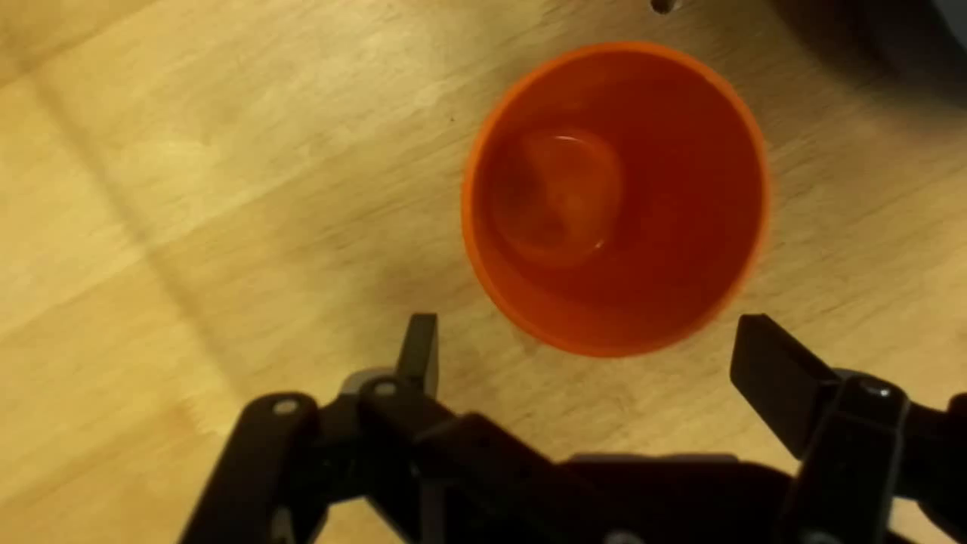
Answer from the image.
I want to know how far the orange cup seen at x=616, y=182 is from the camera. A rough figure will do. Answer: I'd say 0.22 m.
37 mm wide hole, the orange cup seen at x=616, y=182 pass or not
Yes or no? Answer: no
